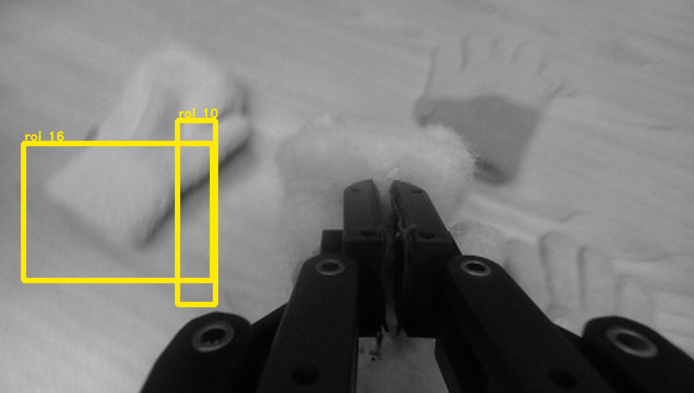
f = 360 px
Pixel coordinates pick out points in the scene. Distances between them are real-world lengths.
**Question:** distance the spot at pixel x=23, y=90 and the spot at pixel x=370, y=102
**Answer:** 21.2 centimetres.

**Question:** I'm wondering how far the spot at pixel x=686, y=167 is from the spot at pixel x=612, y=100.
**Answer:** 6.2 centimetres.

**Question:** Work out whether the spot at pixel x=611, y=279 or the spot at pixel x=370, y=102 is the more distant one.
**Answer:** The spot at pixel x=370, y=102.

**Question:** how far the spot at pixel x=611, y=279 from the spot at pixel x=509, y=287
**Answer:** 15.8 centimetres.

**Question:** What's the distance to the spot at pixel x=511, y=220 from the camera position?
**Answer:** 19.9 centimetres.

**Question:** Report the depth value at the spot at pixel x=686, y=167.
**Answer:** 22.8 centimetres.

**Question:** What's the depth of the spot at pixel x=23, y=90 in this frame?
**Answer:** 21.4 centimetres.

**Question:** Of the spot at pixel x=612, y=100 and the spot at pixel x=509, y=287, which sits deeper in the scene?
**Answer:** The spot at pixel x=612, y=100.

